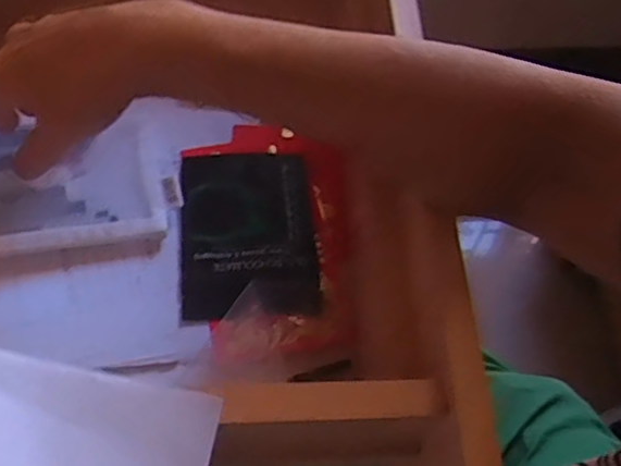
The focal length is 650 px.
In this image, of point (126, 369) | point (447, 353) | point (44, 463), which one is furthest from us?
point (126, 369)

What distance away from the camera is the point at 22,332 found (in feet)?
1.300

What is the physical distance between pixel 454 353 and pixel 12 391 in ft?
0.593

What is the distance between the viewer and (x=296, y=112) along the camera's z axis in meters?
0.317

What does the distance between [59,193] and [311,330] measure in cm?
19.0

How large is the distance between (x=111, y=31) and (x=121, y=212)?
150 millimetres

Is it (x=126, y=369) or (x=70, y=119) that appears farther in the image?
(x=126, y=369)

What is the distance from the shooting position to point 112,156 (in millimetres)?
460

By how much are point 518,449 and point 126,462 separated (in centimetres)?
34.4

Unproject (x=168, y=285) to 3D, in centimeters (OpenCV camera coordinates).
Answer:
(-9.1, 3.4, 42.0)

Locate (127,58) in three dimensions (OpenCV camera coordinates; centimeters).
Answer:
(-8.9, -8.5, 31.9)

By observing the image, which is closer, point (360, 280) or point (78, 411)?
point (78, 411)

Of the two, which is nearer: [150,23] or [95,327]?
[150,23]

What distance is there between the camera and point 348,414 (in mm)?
281

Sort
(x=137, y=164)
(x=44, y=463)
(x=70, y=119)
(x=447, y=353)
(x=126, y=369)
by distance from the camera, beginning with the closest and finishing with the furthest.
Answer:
(x=44, y=463) → (x=447, y=353) → (x=70, y=119) → (x=126, y=369) → (x=137, y=164)

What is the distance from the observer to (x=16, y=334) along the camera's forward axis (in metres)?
0.394

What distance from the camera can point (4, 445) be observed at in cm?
22.8

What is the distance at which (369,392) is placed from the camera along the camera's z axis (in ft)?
0.942

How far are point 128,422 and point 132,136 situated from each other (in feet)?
0.854

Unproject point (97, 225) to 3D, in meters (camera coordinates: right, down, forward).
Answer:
(-0.138, -0.005, 0.426)

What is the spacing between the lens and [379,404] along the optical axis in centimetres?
28.4

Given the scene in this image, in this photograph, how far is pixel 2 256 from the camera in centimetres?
41.8

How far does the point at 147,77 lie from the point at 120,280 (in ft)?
0.497
